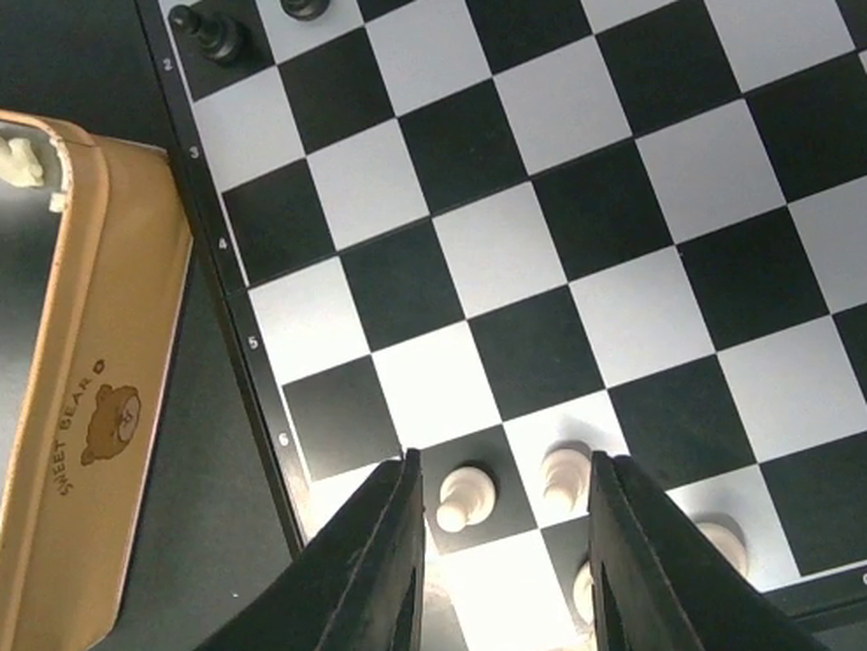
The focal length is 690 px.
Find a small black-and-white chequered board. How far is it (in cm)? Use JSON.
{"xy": [671, 178], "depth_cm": 19.2}
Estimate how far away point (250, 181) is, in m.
0.218
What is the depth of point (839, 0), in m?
0.185
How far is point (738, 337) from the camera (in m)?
0.187
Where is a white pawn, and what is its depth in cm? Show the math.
Pixel: (467, 493)
Edge pixels: (461, 531), (473, 467)
Size in the image = √((473 - 461)² + (531 - 467)²) = 65 px
Actual size ≈ 1.7 cm
Distance from the camera = focal length · actual size / size in the image = 690 · 1.7 / 65 = 18.0 cm
